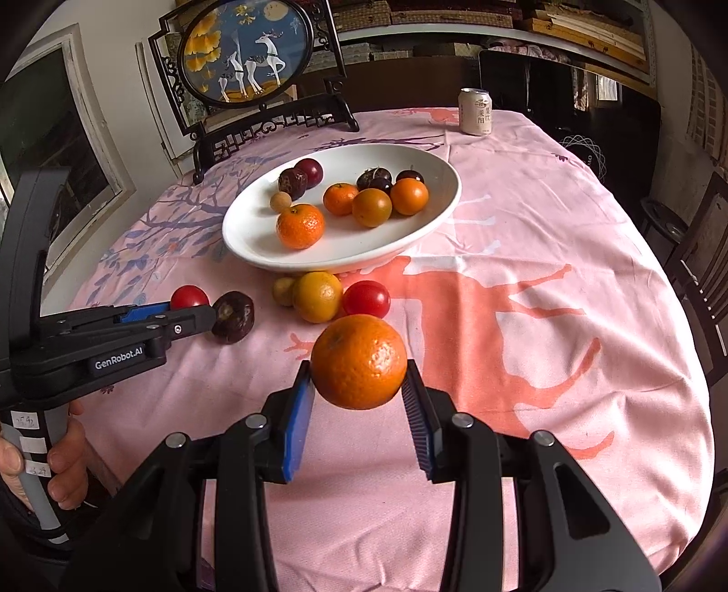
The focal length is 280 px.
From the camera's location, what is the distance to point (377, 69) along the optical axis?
36.22 inches

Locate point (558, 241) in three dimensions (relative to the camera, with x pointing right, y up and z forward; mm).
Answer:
(188, 53, 213)

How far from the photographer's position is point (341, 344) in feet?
0.334

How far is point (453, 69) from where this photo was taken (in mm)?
825

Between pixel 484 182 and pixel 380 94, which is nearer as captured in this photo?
pixel 484 182

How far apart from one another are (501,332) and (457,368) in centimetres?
4.1

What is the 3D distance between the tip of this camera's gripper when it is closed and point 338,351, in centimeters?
3.5

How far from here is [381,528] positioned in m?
0.103

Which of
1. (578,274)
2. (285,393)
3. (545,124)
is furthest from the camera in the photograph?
(545,124)

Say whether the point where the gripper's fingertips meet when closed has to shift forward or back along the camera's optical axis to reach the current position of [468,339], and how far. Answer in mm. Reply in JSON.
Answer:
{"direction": "forward", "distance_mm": 44}

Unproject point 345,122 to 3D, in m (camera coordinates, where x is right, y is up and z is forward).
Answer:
(-0.035, 0.420, 0.580)

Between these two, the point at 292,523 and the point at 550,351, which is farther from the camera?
the point at 550,351

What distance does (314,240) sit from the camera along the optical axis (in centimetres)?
24.6

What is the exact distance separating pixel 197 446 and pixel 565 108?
9.056ft

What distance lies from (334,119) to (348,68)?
711 mm

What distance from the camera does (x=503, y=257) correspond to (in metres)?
0.214

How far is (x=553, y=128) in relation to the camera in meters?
1.692

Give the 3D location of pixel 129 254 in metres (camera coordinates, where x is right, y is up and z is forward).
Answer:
(-0.409, 0.076, 0.369)

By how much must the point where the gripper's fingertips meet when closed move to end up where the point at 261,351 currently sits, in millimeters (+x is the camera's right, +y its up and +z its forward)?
(-74, -4, 67)

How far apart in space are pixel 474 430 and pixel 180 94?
2.462 feet

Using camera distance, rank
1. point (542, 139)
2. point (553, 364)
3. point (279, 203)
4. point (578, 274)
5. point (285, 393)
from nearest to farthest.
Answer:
point (285, 393) < point (553, 364) < point (578, 274) < point (279, 203) < point (542, 139)

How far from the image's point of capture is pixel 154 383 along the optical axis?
18.7cm

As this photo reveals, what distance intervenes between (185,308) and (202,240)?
21.4 centimetres

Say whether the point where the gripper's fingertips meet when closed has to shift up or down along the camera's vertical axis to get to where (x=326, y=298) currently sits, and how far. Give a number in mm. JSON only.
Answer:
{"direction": "up", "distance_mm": 36}

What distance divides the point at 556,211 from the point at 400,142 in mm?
288

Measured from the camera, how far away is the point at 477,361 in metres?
0.162
